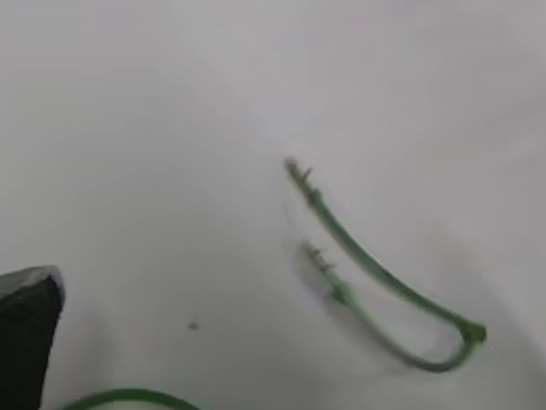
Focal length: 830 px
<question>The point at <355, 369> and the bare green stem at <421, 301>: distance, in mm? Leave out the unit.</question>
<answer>23</answer>
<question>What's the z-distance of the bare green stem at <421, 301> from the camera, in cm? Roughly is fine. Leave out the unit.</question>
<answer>17</answer>
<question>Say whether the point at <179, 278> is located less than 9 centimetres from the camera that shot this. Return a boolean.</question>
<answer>False</answer>
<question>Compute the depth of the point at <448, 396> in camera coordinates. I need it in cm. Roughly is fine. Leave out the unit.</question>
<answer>15</answer>
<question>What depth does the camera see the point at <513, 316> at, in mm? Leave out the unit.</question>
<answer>169</answer>
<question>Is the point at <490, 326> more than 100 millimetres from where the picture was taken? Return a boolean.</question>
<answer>True</answer>
